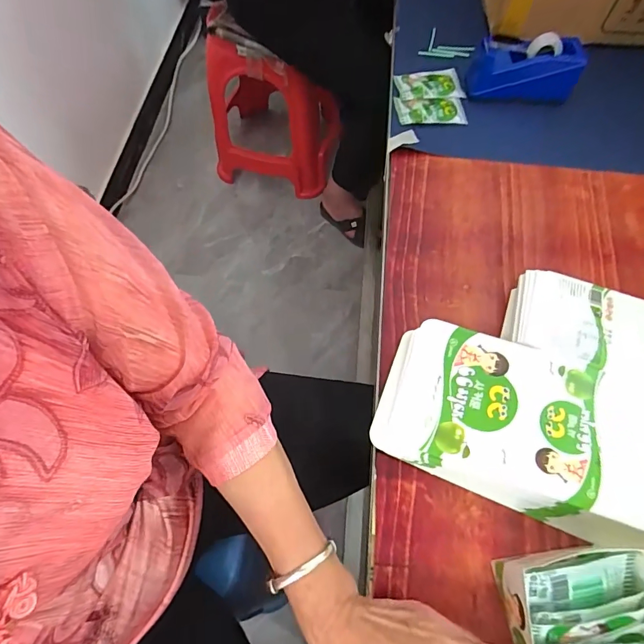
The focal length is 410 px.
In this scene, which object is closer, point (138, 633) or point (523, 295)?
point (138, 633)

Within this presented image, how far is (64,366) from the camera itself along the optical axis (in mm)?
189

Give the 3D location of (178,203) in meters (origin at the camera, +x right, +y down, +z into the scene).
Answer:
(-0.481, -0.397, 1.387)

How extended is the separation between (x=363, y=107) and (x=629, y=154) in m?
0.636

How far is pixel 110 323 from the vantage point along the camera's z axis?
0.661ft

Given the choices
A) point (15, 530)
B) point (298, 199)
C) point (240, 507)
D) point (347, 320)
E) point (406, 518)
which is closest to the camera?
point (15, 530)

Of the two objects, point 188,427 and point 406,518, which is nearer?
point 188,427

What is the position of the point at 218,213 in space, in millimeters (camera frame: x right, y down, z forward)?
(-344, -363, 1383)

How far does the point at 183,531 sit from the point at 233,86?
122.6 cm

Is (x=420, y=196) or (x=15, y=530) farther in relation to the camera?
(x=420, y=196)

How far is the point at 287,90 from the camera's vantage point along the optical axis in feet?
3.372

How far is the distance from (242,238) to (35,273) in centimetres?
113.5

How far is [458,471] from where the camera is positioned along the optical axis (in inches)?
15.66

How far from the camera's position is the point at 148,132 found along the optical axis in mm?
1389

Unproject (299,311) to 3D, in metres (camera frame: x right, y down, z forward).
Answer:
(-0.064, -0.028, 1.157)

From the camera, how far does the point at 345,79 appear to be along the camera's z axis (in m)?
1.059

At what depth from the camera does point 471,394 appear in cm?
41.9

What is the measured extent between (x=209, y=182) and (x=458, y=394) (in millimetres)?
1222

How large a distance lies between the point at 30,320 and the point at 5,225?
0.038m

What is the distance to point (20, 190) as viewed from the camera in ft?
0.517

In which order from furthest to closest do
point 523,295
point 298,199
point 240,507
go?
1. point 298,199
2. point 523,295
3. point 240,507

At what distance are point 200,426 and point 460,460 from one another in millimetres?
243

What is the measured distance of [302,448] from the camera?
1.712ft
